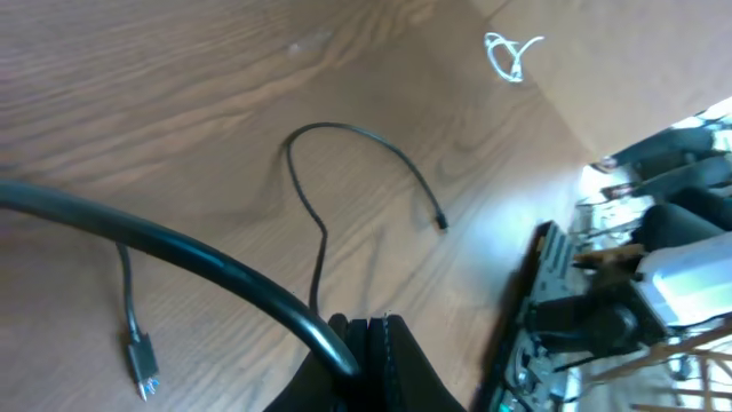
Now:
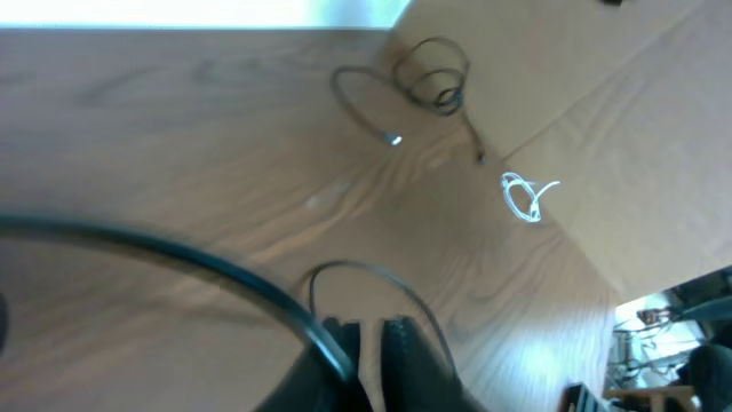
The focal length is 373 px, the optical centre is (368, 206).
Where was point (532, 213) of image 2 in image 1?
[513, 73]
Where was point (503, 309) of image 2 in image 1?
[485, 159]
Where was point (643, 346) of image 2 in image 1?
[602, 217]
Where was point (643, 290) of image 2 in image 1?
[613, 145]
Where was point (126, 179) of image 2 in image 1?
[89, 12]
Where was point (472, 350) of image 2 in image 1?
[456, 193]
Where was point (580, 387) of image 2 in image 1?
[550, 223]
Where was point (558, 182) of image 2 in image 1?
[541, 37]
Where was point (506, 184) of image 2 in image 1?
[489, 44]
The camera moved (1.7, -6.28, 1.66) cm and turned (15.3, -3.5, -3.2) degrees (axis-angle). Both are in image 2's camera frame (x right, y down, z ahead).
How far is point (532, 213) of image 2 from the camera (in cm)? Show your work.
In image 1: (513, 73)
Lens distortion: small
With the camera's turn undone = (513, 73) rotated by (-15.3, 3.5, 3.2) degrees = (536, 184)
Shift in y = 184 - 213 = -29 px
Pixels from centre = 184 - 206 = -22 px
Depth = (focal length * move down - pixels from centre * move ahead) / shift = (373 * (-6.28) - (-22) * 1.66) / (-29) = (-2342.44 - (-36.52)) / (-29) = -2305.92 / (-29) = 79.5 cm
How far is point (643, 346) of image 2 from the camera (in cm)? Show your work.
In image 1: (602, 217)
Lens distortion: small
With the camera's turn undone = (602, 217) rotated by (-15.3, 3.5, 3.2) degrees = (644, 338)
Shift in y = 338 - 346 = -8 px, too small to triangulate
Depth ~ 274.4 cm
